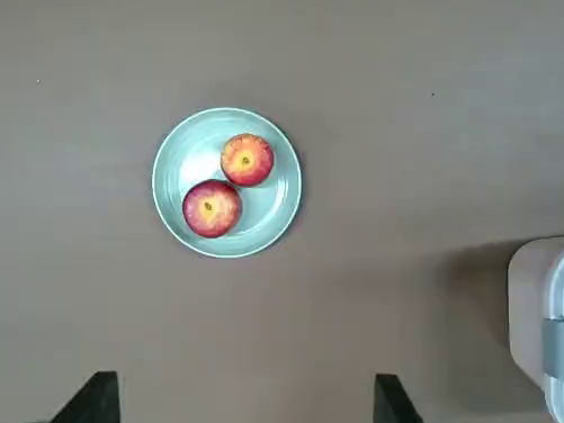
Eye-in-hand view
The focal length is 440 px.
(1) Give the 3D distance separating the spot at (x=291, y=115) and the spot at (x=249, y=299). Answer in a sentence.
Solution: It comes to 26.6 centimetres.
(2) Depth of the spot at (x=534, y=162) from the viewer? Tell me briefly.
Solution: Roughly 61.5 centimetres from the viewpoint.
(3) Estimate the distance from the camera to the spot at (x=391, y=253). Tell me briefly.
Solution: Depth: 62.1 centimetres.
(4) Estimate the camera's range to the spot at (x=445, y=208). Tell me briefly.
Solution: Close to 61.8 centimetres.
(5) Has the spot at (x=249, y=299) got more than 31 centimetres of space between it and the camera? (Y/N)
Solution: Y
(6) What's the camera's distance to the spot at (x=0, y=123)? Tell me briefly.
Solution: Somewhere near 60.3 centimetres.
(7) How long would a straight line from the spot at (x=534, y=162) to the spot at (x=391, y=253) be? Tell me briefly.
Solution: Estimated: 23.3 centimetres.
